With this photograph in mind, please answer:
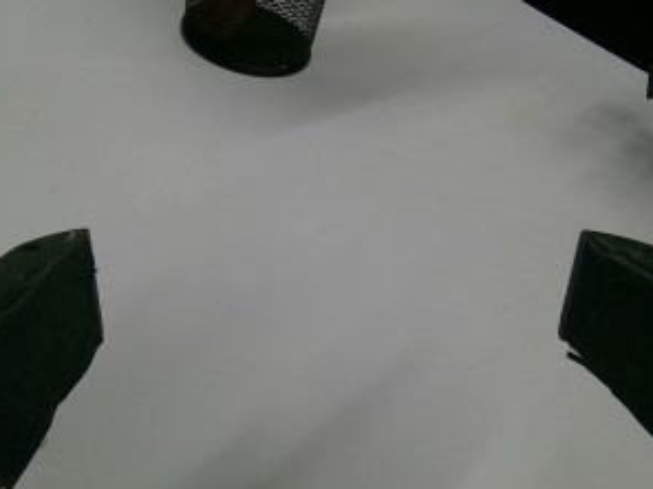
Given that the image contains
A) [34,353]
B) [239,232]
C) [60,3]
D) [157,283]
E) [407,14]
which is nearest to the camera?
[34,353]

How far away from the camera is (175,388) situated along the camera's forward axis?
0.147 m

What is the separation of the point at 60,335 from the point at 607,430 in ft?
0.653

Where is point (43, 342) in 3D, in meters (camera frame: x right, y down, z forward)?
(-0.043, 0.015, 0.070)

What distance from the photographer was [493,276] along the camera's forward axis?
228 millimetres

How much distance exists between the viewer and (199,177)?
211 millimetres

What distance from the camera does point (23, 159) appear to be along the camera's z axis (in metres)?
0.186

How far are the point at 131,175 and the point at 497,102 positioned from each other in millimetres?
268

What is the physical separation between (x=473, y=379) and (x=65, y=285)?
0.506ft

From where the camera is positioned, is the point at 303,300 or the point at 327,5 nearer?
the point at 303,300

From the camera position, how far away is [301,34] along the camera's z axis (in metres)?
0.281

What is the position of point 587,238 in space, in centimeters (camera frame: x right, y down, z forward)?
(4.5, -0.1, 8.6)

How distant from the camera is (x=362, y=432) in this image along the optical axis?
0.517 feet

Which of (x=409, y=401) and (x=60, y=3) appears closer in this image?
(x=409, y=401)

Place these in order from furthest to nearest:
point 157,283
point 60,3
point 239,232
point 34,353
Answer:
1. point 60,3
2. point 239,232
3. point 157,283
4. point 34,353

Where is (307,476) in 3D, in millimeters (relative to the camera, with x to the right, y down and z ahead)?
(-6, 70, 143)

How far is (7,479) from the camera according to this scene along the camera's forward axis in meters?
0.062

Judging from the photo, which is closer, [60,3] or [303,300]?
[303,300]

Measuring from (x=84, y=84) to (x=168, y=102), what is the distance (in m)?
0.040

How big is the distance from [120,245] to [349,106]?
16.8cm

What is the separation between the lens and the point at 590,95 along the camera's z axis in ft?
1.377

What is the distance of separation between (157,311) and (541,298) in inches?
6.77

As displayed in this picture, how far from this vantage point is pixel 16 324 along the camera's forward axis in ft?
0.208
